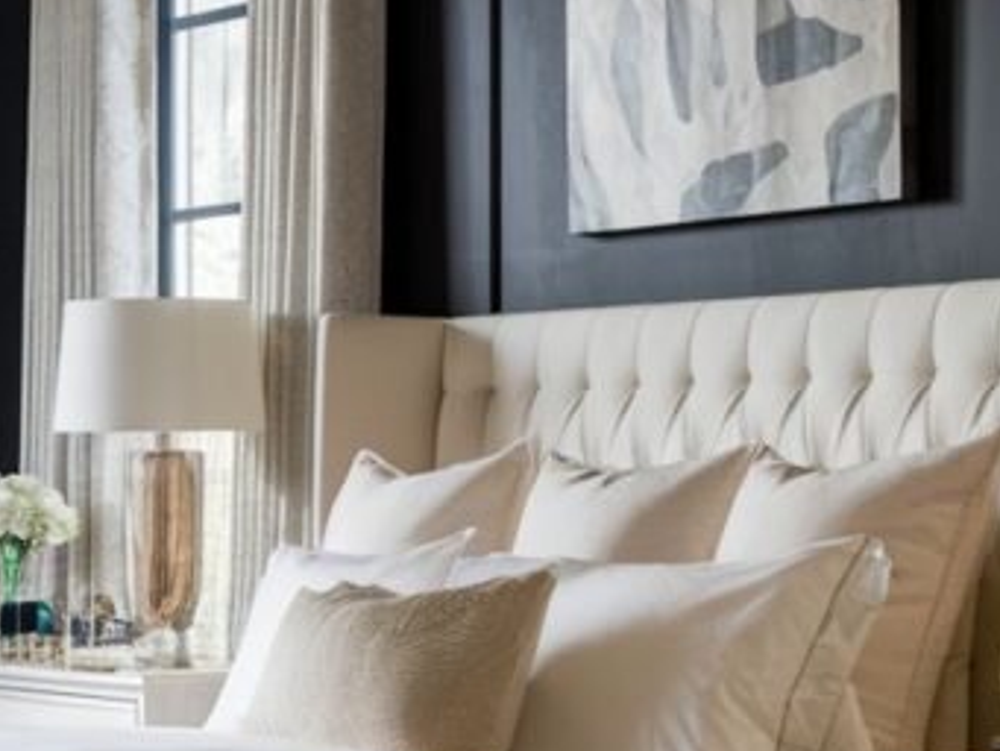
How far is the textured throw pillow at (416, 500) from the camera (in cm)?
502.7
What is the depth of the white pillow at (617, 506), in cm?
459.0
